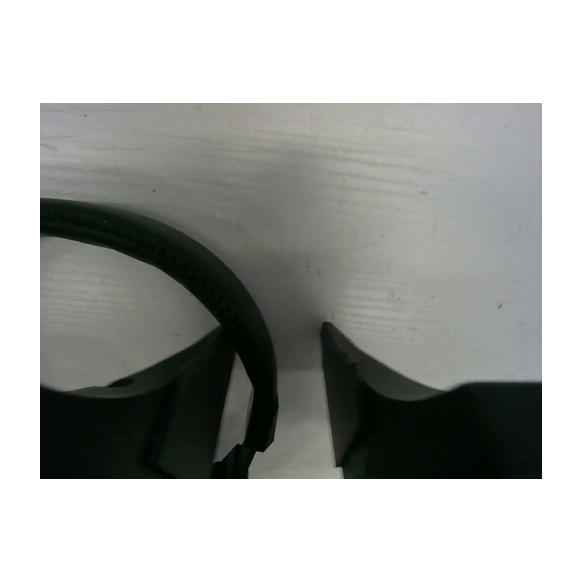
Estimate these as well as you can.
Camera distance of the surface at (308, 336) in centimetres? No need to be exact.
15 cm
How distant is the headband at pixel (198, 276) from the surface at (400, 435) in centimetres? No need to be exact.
9 cm
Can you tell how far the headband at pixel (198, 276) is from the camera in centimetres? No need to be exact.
12 cm
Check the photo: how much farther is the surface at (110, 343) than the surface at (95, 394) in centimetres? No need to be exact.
9 cm
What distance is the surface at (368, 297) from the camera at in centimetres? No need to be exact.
15 cm
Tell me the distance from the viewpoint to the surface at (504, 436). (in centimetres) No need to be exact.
4 cm
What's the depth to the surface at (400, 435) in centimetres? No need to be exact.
6 cm
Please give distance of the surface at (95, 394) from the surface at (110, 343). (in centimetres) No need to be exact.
10 cm
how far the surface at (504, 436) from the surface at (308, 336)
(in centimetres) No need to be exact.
12 cm
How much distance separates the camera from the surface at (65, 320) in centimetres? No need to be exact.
15 cm
